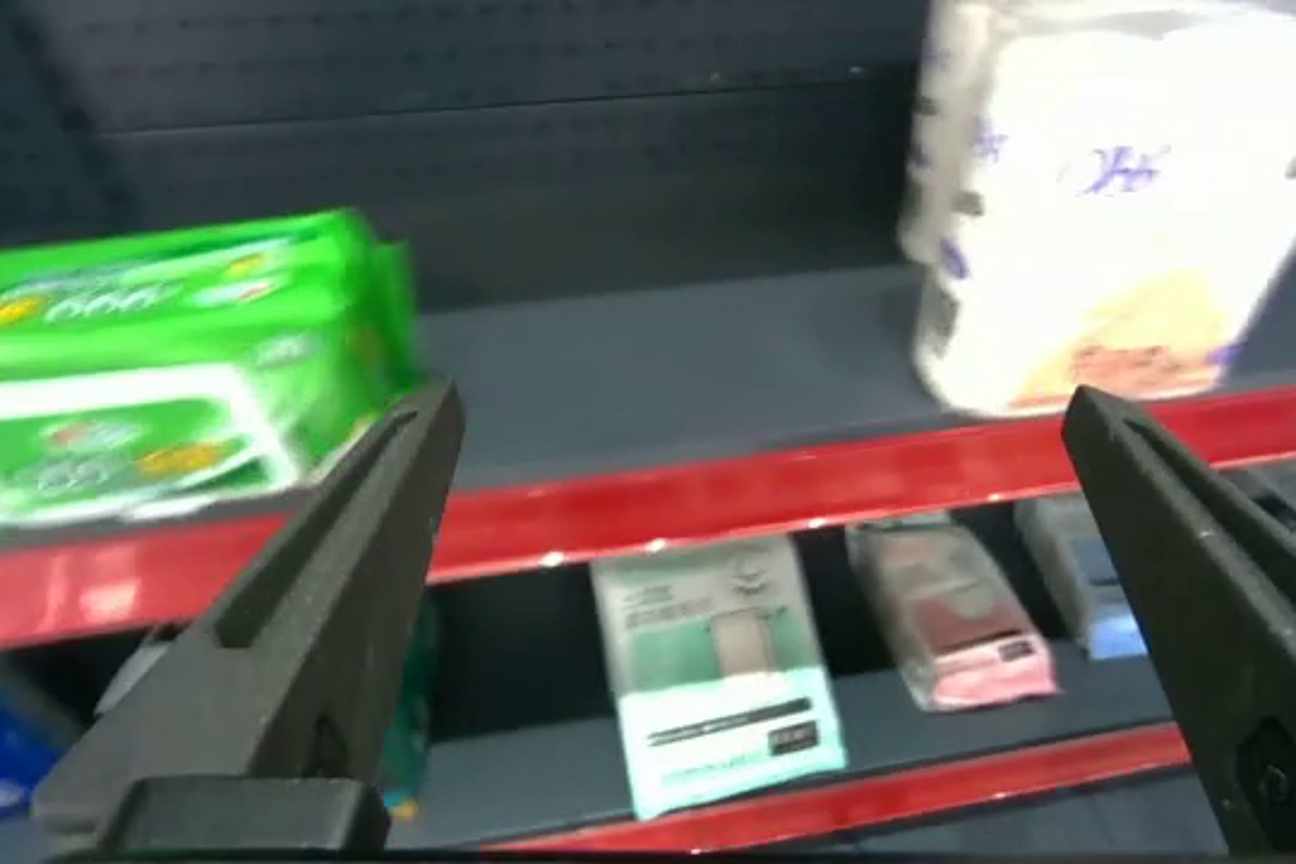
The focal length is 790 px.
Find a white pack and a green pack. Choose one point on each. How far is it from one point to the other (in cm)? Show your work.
White pack: pixel (1122, 195), depth ≈ 29.4 cm
Green pack: pixel (159, 361), depth ≈ 26.9 cm
Offset in the image plane ≈ 34.9 cm
Depth offset = 29.4 - 26.9 = 2.5 cm
Total distance = √(offset in the image plane² + depth offset²) = √(34.9² + 2.5²) = 35.0 cm
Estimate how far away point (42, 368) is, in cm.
26.3
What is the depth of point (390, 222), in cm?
51.0
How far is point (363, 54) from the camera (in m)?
0.479
